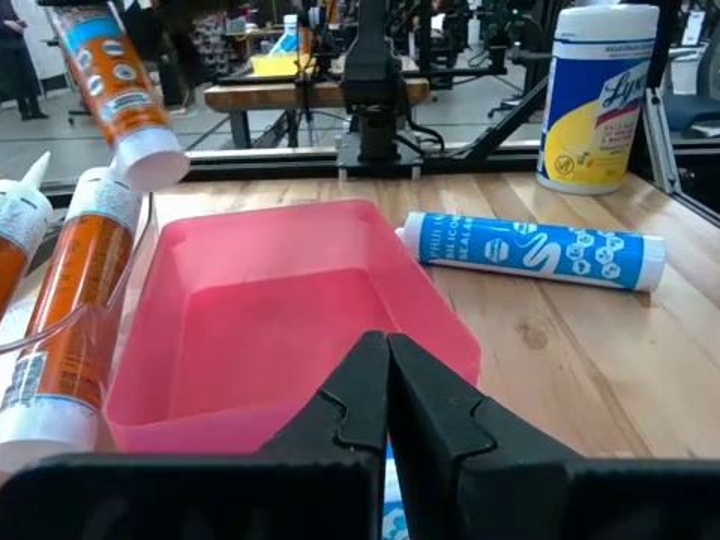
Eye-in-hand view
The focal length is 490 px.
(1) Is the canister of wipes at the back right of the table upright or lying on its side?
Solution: It is standing upright.
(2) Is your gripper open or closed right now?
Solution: My gripper is closed, with its two fingers together.
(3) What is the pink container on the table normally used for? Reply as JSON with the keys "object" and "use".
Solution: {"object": "pink container", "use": "holding or sorting items"}
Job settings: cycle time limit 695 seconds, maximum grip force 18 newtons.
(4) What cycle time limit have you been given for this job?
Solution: The cycle time limit is 695 seconds.
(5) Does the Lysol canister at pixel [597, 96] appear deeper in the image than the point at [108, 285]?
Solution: Yes.
